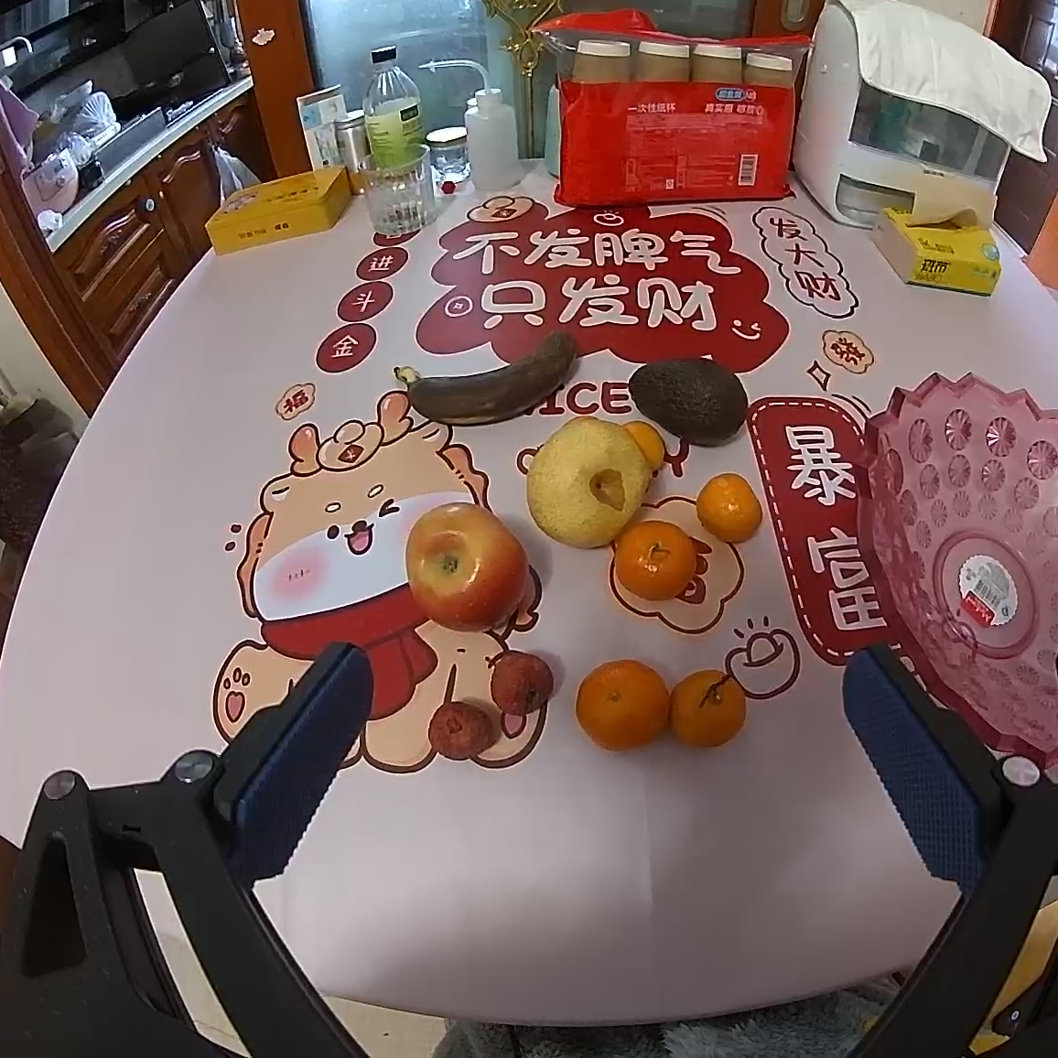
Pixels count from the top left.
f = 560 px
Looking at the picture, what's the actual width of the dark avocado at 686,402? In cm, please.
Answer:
About 7.6 centimeters
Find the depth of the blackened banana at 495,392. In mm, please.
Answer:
About 374 millimeters
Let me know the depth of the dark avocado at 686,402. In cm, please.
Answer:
About 35.4 centimeters
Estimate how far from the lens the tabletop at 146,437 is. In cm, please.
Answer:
About 38.3 centimeters
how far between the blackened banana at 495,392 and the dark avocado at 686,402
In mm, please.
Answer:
About 128 millimeters
